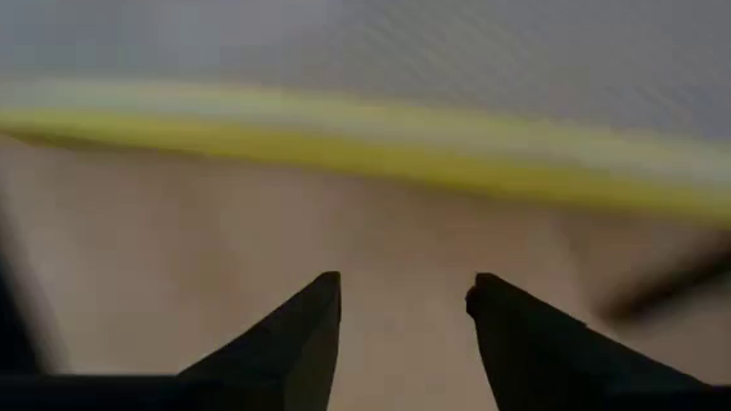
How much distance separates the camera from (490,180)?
14.8 cm

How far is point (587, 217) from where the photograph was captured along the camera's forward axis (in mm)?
143

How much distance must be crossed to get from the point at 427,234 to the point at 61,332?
0.612 feet

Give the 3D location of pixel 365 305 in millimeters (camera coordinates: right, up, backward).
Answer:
(0, -40, -165)

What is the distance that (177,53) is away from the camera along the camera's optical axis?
0.552ft

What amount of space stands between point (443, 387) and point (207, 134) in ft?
0.456

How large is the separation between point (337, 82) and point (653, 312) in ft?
0.454

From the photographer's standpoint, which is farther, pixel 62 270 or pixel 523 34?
pixel 62 270

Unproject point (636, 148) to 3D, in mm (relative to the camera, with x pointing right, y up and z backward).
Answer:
(89, 19, -137)

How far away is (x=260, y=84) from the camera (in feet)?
0.533

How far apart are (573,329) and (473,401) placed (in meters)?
0.105

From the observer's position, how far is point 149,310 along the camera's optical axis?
0.618 feet

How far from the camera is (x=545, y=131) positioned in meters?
0.142

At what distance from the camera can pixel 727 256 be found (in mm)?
135

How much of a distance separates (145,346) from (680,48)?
240 millimetres

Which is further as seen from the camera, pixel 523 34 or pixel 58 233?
pixel 58 233

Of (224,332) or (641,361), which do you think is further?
(224,332)

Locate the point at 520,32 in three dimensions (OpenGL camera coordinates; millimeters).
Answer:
(52, 58, -140)

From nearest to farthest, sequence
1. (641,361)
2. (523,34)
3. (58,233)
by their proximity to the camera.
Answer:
1. (641,361)
2. (523,34)
3. (58,233)

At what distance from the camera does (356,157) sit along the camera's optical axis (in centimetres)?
15.8

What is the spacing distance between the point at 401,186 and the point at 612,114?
0.243 feet

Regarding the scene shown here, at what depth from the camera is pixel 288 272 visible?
6.71 inches

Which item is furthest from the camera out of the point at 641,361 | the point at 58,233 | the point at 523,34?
the point at 58,233
